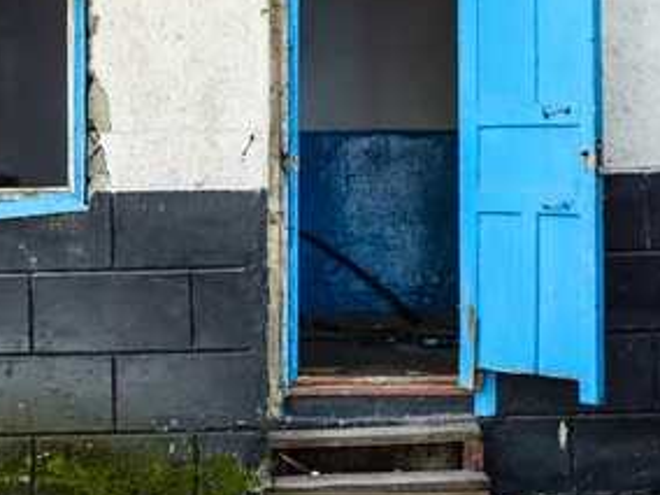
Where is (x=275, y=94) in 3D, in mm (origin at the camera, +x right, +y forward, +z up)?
(-224, 5599, 629)

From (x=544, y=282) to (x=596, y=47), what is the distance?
949 mm

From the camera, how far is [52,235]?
5.60 metres

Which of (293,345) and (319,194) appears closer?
(293,345)

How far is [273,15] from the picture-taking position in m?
5.57

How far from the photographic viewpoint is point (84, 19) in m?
5.54

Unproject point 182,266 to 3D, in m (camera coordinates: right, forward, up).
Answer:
(-0.60, 5.61, -0.08)

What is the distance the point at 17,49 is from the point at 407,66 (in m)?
2.97

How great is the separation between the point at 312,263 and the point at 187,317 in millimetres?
2897

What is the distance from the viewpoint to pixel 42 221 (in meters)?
5.59

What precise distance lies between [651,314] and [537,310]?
0.52 m

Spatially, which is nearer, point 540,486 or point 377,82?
point 540,486

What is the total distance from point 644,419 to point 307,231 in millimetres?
3226

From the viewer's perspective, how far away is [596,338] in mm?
5236

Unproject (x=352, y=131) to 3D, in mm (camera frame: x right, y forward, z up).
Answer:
(139, 8614, 732)

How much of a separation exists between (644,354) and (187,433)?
190 centimetres

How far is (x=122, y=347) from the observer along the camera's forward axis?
222 inches

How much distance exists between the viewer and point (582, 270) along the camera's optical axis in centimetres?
525

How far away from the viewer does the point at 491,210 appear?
560 cm

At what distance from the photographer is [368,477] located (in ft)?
17.8
